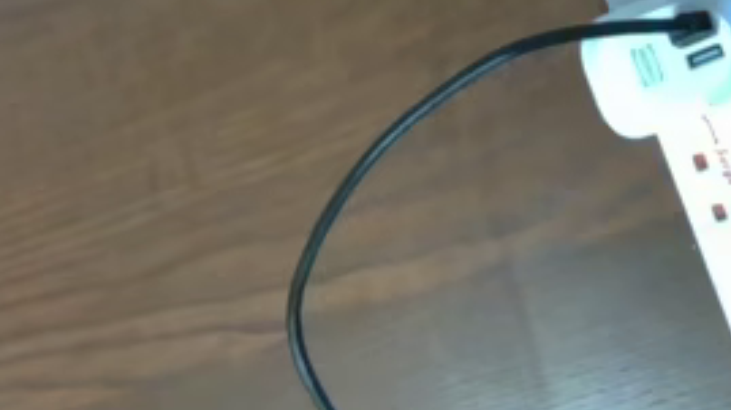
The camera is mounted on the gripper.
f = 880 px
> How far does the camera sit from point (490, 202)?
40.8 cm
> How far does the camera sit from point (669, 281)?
37.9 cm
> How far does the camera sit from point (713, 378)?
37.6 cm
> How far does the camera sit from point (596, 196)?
38.8 cm
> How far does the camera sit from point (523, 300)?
40.7 cm
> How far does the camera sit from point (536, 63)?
39.3 cm
